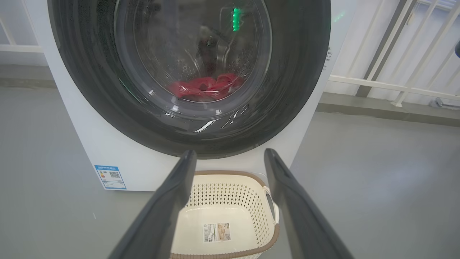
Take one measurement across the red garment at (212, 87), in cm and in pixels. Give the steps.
Physical size ≈ 18.8 cm
Opposite edges: (174, 94), (242, 83)
Apparent size = sqrt((242 - 174)^2 + (94 - 83)^2) = 69 px
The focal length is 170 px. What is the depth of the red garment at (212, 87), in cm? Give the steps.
Distance from the camera = focal length * physical size / apparent size = 170 * 18.8 / 69 = 46.3 cm
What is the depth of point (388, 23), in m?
1.13
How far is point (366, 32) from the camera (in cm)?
116.8
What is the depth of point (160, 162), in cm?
50.5
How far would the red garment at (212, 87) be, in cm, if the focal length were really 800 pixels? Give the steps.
Distance from the camera = focal length * physical size / apparent size = 800 * 18.8 / 69 = 218.0 cm
